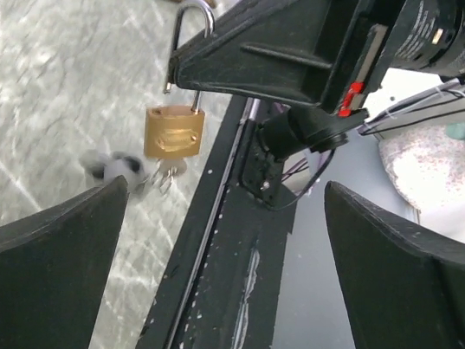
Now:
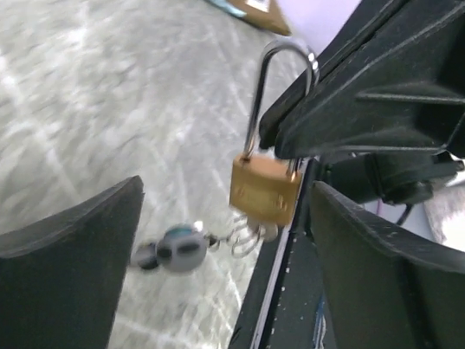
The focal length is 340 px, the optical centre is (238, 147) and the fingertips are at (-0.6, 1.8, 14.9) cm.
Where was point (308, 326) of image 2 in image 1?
[242, 259]
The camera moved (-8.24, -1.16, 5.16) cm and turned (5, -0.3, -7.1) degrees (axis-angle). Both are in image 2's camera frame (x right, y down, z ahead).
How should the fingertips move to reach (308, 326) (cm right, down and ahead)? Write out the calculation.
In image 1: (242, 259)
Lens distortion: small
Without the rotation = (242, 259) rotated by (-5, 0.3, 7.1) degrees = (228, 293)
Disparity in x = 228 - 308 = -80 px
Pixels from centre = 228 - 238 = -10 px
Depth = (focal length * move right - pixels from centre * move ahead) / disparity = (340 * (-8.24) - (-10) * 5.16) / (-80) = (-2801.6 - (-51.6)) / (-80) = -2750 / (-80) = 34.4 cm
Right of the camera = (x - centre x) * depth / focal length = (308 - 238) * 34.4 / 340 = 7.1 cm
Down from the camera = (y - centre y) * depth / focal length = (326 - 147) * 34.4 / 340 = 18.1 cm
Offset = (right, down, depth) - fingertips = (7.1, 18.1, 34.4) - (-0.6, 1.8, 14.9) = (7.7, 16.3, 19.5) cm
Between the fingers? no
